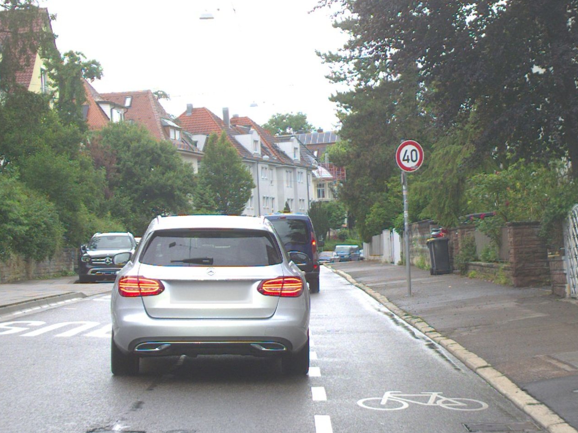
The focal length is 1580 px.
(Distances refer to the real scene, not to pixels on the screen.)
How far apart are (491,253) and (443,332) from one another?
16695 mm

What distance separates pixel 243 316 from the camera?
13.0 meters

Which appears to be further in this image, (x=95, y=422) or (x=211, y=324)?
(x=211, y=324)

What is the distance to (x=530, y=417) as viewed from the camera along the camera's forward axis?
11444 millimetres

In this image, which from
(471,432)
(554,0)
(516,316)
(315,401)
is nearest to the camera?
(471,432)

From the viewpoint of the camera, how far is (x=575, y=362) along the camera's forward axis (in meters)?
13.6

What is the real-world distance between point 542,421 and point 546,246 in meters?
18.2

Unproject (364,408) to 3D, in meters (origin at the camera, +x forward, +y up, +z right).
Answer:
(11.81, -1.43, 0.57)

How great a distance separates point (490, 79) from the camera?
76.0ft

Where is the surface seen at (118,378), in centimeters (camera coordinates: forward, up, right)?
(1385, -142, -149)

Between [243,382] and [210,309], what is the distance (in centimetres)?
94

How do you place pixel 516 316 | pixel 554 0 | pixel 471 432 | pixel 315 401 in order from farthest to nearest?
pixel 554 0 → pixel 516 316 → pixel 315 401 → pixel 471 432

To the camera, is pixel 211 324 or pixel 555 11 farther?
pixel 555 11

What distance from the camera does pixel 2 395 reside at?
1245cm

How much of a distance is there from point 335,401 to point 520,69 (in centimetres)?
1200

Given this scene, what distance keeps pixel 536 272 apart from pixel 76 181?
3322cm

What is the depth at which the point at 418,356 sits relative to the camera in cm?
1643

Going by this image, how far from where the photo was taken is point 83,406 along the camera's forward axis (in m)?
11.7

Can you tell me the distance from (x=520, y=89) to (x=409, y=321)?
3.74 metres

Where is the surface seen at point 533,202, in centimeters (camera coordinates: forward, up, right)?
(3442, 30, 534)

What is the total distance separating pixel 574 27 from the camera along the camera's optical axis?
23740 mm

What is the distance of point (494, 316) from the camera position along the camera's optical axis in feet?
68.5

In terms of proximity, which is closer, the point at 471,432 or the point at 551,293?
the point at 471,432
